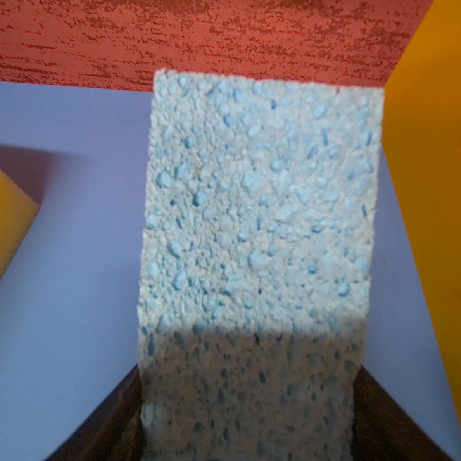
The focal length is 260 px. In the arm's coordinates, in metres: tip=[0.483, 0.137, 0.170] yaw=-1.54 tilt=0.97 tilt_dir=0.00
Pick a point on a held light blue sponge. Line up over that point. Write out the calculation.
Held light blue sponge: pixel (259, 221)
Spot straight below the gripper: (239, 375)
Error right in the picture ≈ 0.004 m
Error up in the picture ≈ 0.036 m
Picture right, in the arm's axes = (cos(yaw), sin(yaw)) = (cos(-1.54), sin(-1.54)) = (0.031, -1.000)
Picture up, in the arm's axes = (-sin(yaw), cos(yaw)) = (1.000, 0.031)
Move = error right * picture right + error up * picture up = 0.004 * (0.031, -1.000) + 0.036 * (1.000, 0.031) = (0.036, -0.003) m
Goal = tip + move = (0.483, 0.137) + (0.036, -0.003) = (0.519, 0.134) m
Length of the move = sqrt(0.036^2 + (-0.003)^2) = 0.036 m
Already lined up (within 0.02 m)? 0.036 >= 0.02, so no
